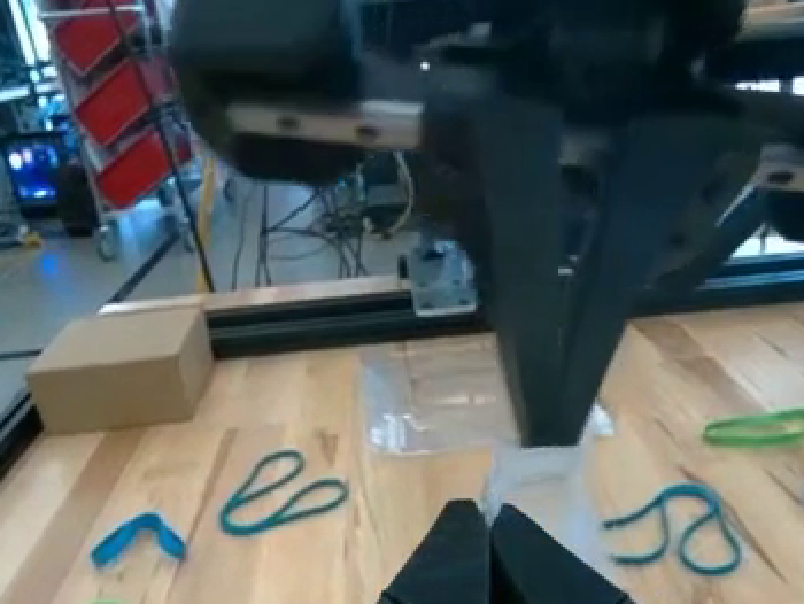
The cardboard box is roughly 13 cm across.
